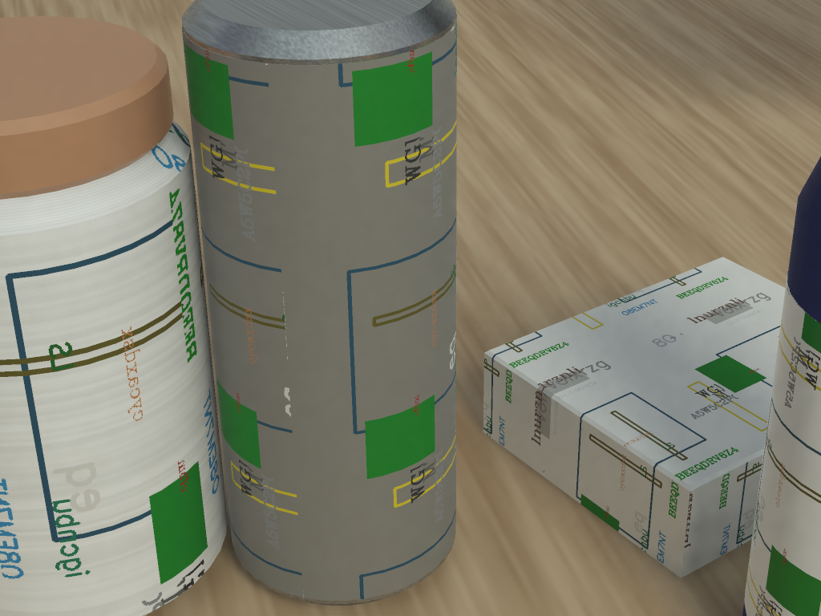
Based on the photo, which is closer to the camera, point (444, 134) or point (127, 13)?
point (444, 134)

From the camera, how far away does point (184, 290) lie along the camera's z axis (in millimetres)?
289

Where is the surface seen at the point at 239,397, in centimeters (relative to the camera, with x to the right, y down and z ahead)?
(-3.6, 1.9, 29.6)

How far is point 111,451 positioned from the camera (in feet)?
0.937

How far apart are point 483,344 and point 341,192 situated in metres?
0.159

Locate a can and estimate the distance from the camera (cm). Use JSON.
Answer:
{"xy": [331, 283], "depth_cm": 27.3}

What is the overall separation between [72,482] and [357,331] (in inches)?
2.57

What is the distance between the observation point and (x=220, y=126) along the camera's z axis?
26.5 cm

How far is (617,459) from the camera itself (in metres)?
0.330

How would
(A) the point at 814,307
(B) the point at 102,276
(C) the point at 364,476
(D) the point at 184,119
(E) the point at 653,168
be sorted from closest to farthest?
(A) the point at 814,307, (B) the point at 102,276, (C) the point at 364,476, (E) the point at 653,168, (D) the point at 184,119

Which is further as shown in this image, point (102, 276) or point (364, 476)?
point (364, 476)

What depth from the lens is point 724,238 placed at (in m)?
0.474

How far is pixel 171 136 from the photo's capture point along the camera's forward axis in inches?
11.27

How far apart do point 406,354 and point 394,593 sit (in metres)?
0.061

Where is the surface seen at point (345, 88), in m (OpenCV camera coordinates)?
(-0.012, -0.039, 0.254)

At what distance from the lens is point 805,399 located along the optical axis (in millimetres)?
254

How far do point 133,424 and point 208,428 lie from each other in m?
0.027

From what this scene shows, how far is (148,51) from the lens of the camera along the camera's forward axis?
28.1 centimetres
